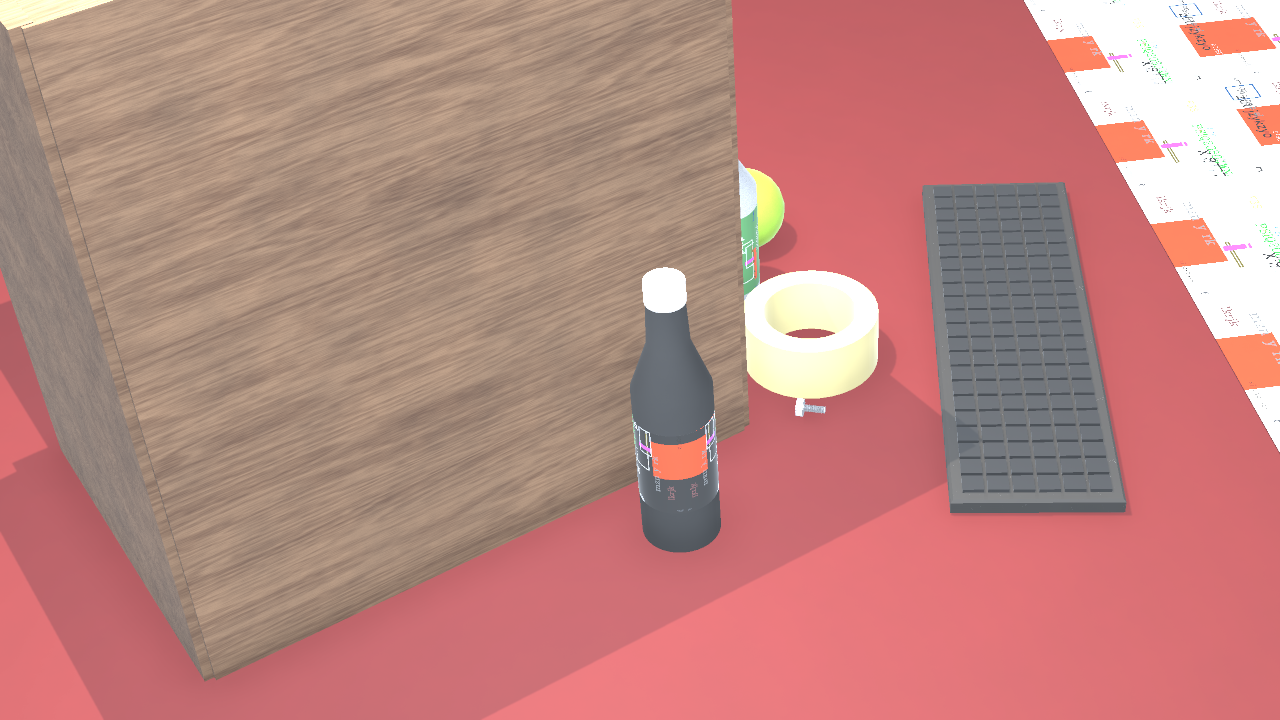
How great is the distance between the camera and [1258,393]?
2739 mm

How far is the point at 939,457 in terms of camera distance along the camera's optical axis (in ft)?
4.98

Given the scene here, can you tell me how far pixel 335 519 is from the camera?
136.8cm

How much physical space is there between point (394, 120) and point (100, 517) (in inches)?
19.40

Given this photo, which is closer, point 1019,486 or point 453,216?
point 453,216

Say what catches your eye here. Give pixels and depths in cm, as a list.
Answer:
- keyboard (1017, 354): 159.0 cm

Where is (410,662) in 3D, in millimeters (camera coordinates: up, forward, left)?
(-216, 1385, 164)

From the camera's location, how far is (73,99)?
3.601 ft

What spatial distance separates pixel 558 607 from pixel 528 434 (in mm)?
129

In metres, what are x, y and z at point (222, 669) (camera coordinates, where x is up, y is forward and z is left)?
(-0.221, 1.382, 0.298)

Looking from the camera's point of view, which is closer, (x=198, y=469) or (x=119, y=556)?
(x=198, y=469)

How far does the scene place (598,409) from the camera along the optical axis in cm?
145.6

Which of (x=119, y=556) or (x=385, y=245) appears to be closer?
(x=385, y=245)

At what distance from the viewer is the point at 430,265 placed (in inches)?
51.13

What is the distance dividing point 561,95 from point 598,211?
0.337 ft

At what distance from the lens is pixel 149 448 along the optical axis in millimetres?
1249

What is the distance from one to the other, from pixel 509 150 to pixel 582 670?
1.215 ft

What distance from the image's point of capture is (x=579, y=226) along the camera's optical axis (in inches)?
53.28
